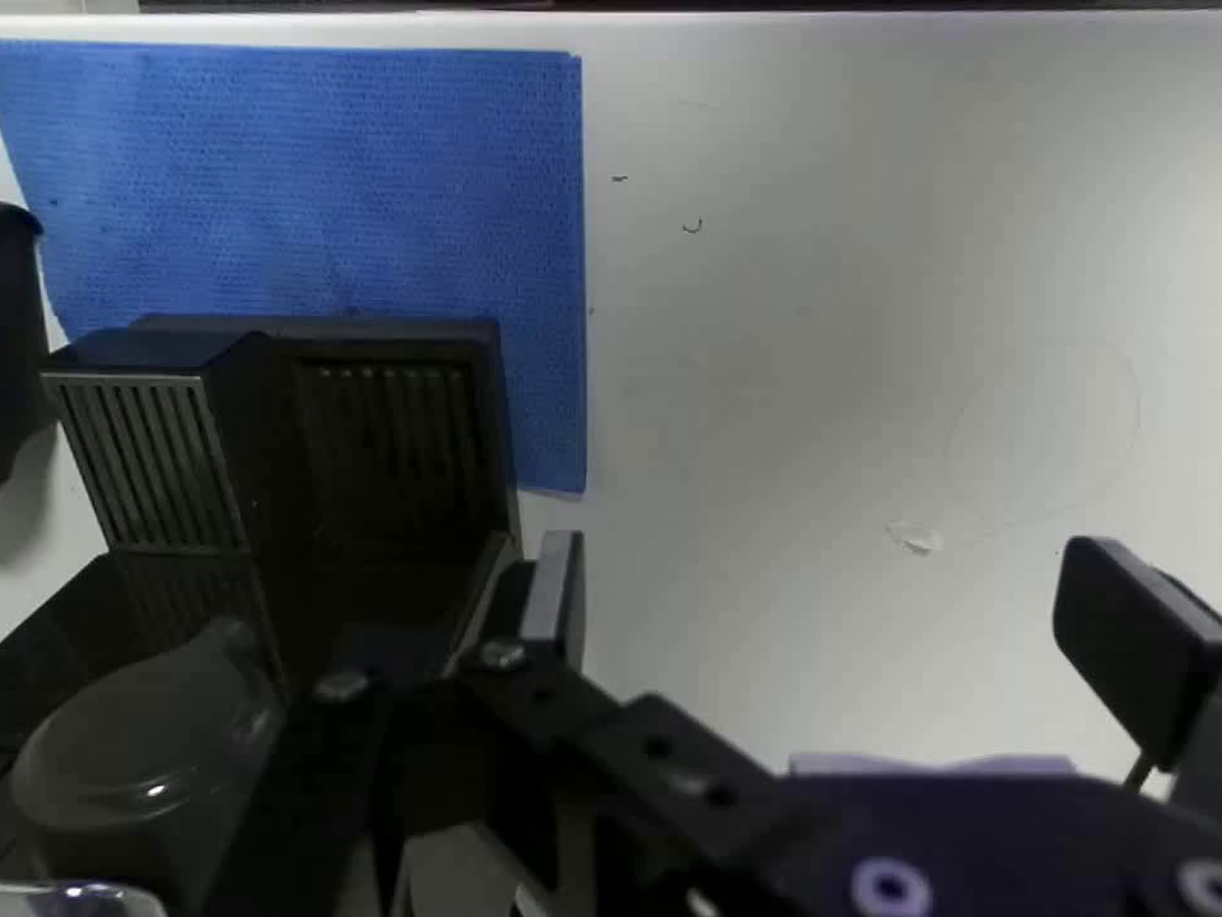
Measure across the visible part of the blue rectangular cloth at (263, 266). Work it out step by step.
Physical span ≈ 25.9 cm
Edges: (42, 262), (583, 273)
Span in pixels = √((583 - 42)² + (273 - 262)²) = 541 px
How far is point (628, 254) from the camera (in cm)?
38.0
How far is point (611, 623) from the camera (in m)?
0.477
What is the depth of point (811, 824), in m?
0.078
